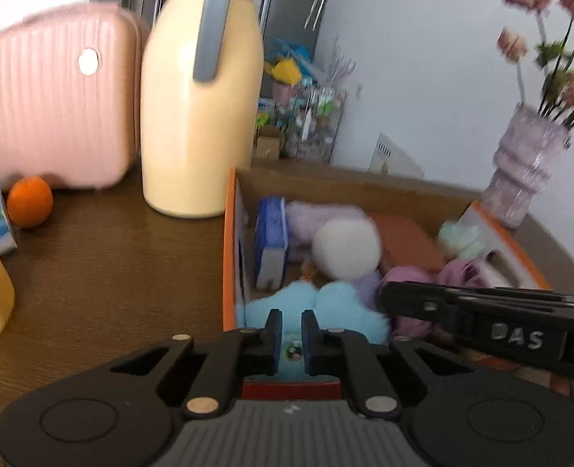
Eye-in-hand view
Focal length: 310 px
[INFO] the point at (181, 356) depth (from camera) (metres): 0.08
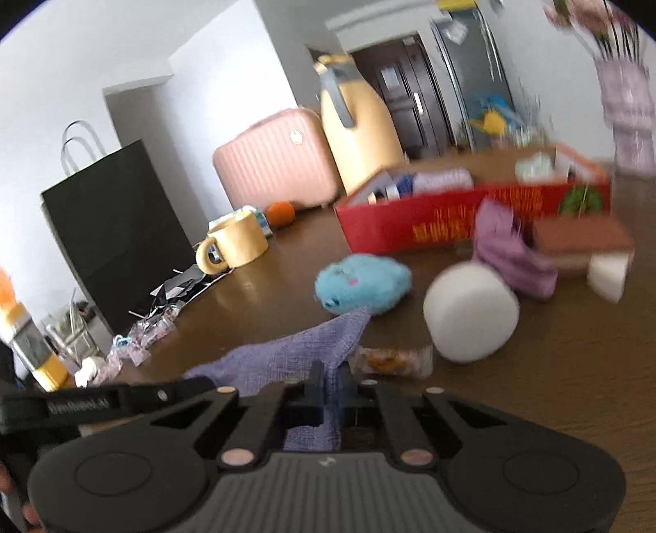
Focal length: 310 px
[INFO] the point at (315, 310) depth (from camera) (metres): 0.32
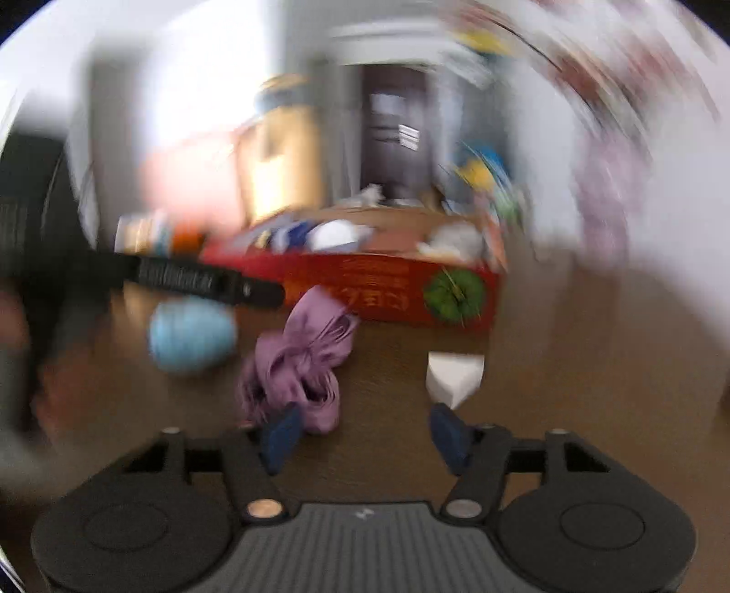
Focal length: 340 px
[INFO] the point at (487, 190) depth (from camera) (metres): 2.12
